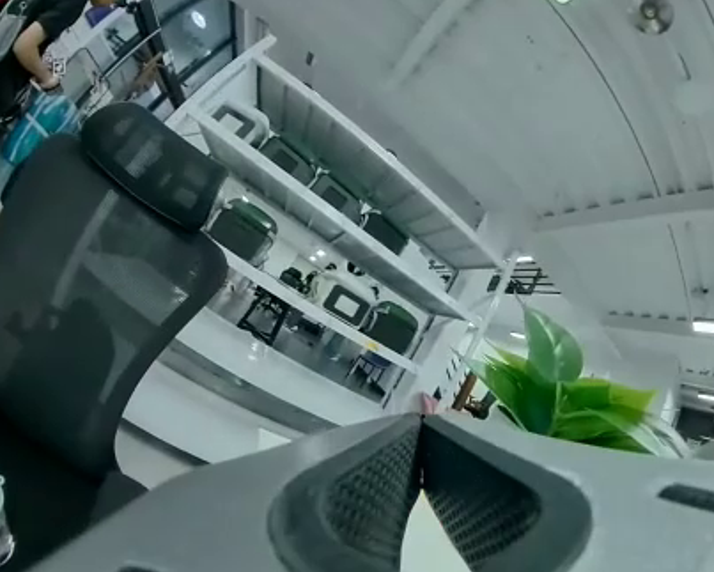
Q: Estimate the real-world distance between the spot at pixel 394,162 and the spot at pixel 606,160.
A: about 1.57 m
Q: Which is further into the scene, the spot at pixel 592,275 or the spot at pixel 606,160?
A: the spot at pixel 592,275
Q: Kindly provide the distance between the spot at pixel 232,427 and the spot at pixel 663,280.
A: about 3.82 m
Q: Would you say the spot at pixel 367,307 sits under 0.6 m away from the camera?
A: no
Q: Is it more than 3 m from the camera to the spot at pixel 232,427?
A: no
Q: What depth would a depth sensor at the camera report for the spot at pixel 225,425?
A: about 1.43 m
